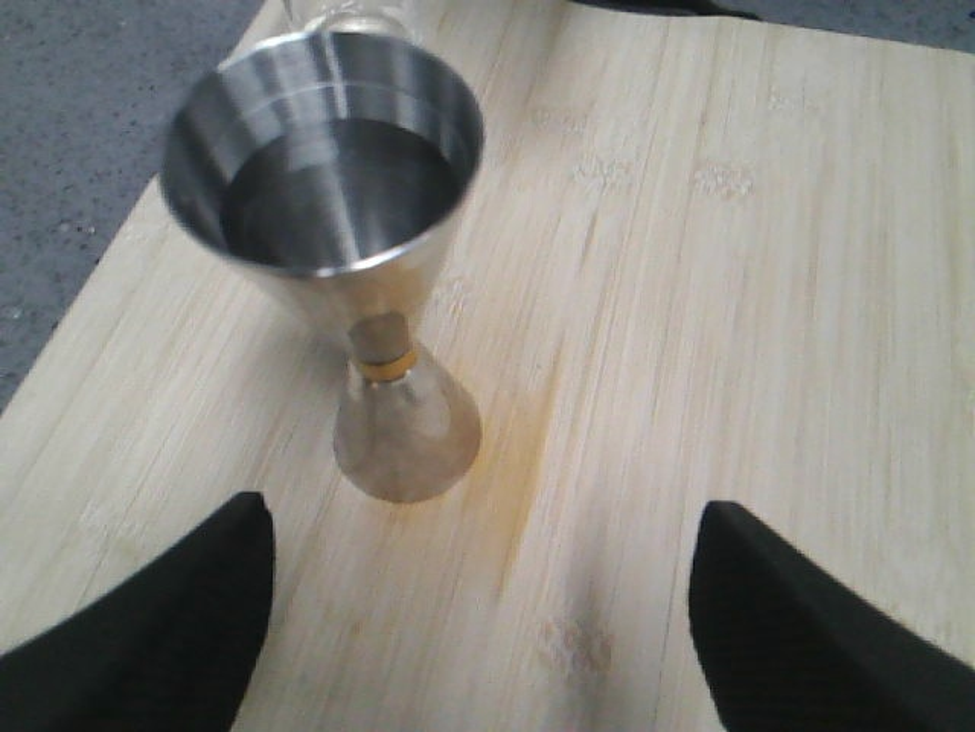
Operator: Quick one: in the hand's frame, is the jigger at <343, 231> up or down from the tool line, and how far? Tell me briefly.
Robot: It's 0.04 m up.
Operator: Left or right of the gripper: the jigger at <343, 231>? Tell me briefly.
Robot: My answer: left.
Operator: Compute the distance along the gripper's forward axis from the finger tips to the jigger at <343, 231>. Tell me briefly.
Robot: Still 0.03 m.
